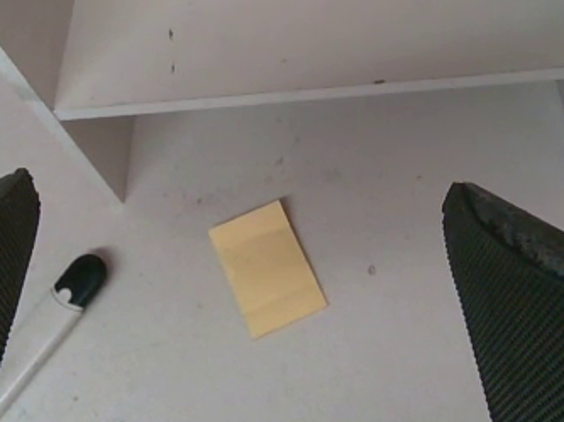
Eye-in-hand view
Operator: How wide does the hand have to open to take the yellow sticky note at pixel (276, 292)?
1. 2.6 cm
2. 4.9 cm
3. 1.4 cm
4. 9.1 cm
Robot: 2. 4.9 cm
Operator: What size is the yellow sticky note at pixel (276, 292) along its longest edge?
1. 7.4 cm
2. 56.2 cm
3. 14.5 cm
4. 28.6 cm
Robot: 1. 7.4 cm
